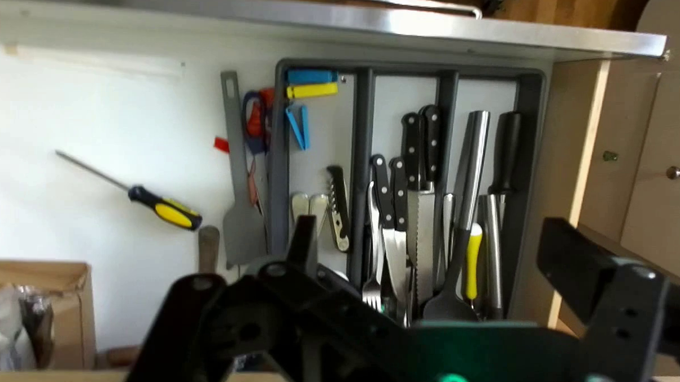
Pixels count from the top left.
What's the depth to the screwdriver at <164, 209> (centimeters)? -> 53.2
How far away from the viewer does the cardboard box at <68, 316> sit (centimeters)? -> 53.6
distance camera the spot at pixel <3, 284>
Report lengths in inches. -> 20.5
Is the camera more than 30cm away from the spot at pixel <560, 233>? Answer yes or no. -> no
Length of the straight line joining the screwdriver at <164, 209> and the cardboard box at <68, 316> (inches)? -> 7.2
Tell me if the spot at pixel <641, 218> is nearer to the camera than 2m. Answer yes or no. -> yes
